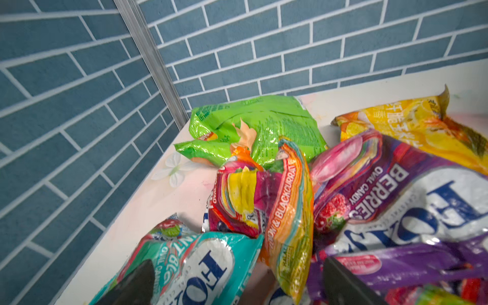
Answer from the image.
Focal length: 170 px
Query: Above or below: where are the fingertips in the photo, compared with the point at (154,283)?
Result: Above.
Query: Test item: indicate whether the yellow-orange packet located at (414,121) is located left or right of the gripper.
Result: Right.
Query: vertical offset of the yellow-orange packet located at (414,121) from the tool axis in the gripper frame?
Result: 4.5 cm up.
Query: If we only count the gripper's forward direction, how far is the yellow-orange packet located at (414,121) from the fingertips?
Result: 12.5 cm.
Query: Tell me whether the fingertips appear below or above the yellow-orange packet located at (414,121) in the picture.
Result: Below.
